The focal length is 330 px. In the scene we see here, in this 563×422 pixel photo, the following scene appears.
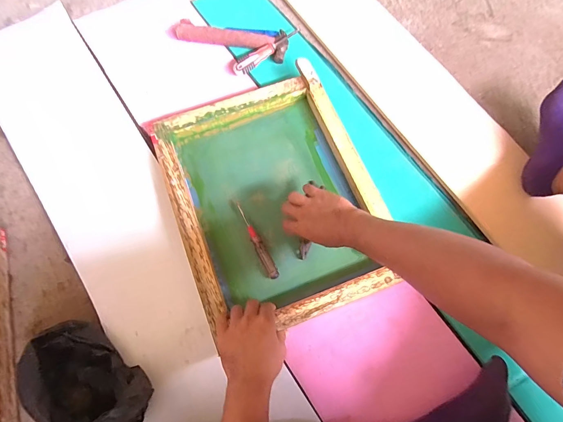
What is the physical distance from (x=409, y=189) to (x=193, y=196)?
17.17 inches

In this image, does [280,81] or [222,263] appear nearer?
[222,263]

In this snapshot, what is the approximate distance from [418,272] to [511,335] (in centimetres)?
11.2

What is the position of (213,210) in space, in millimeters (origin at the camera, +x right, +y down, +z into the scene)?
(-135, -1, 649)

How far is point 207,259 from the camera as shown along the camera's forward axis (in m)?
0.58

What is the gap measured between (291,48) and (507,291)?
0.66 meters

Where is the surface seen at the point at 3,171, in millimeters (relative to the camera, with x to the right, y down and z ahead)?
(-573, -82, 676)

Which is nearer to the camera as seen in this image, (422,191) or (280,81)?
(422,191)

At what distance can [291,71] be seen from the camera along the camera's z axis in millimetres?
739

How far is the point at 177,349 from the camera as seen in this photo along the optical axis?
1.861ft

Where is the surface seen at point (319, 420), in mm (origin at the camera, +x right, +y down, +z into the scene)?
(61, 338, 527)

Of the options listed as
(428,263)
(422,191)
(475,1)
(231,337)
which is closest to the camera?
(428,263)

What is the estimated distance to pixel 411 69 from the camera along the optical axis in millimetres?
782

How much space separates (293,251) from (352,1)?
2.131ft

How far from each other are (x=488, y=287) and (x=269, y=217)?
404 mm

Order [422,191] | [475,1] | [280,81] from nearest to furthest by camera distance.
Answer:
1. [422,191]
2. [280,81]
3. [475,1]

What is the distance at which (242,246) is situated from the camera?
0.62 m

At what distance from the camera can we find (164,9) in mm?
804

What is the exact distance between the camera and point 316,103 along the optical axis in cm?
68.7

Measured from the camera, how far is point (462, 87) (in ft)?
2.41

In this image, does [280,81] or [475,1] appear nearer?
[280,81]

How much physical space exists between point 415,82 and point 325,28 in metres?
0.26

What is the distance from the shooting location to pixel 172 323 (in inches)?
23.05
